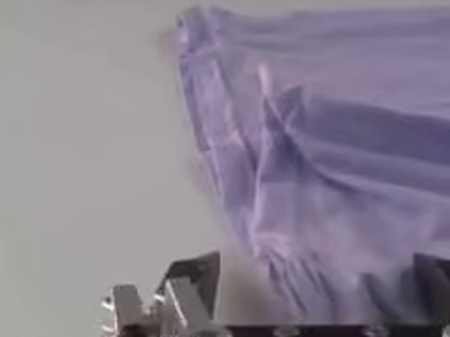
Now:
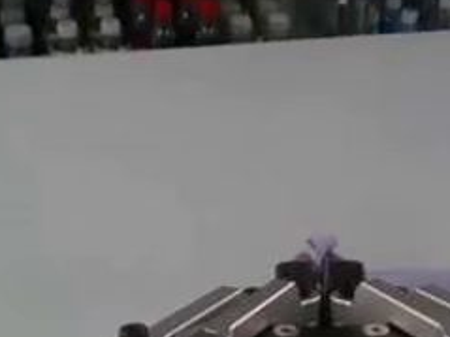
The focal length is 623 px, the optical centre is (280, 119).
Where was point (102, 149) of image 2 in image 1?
[79, 51]
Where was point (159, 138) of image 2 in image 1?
[136, 42]
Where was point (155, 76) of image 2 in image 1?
out of view
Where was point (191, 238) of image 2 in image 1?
[151, 119]
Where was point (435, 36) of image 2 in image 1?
out of view
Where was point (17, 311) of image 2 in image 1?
out of view
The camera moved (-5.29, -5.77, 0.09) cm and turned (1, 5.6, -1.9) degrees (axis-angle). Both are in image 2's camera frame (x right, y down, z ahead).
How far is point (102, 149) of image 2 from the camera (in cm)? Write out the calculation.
Same point in image 1: (79, 51)
Lens distortion: small
Corrected for the turn = (79, 51) rotated by (-1, -5.6, 1.9) degrees = (12, 52)
Parallax in y = 52 - 149 = -97 px
Pixels from centre = 52 - 119 = -67 px
Depth = (focal length * move down - pixels from centre * move ahead) / parallax = (623 * (-5.77) - (-67) * 0.09) / (-97) = (-3594.71 - (-6.03)) / (-97) = -3588.68 / (-97) = 37.0 cm
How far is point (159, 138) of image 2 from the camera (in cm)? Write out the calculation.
Same point in image 1: (136, 42)
Lens distortion: small
Corrected for the turn = (136, 42) rotated by (-1, -5.6, 1.9) degrees = (73, 45)
Parallax in y = 45 - 138 = -93 px
Pixels from centre = 45 - 119 = -74 px
Depth = (focal length * move down - pixels from centre * move ahead) / parallax = (623 * (-5.77) - (-74) * 0.09) / (-93) = (-3594.71 - (-6.66)) / (-93) = -3588.05 / (-93) = 38.6 cm
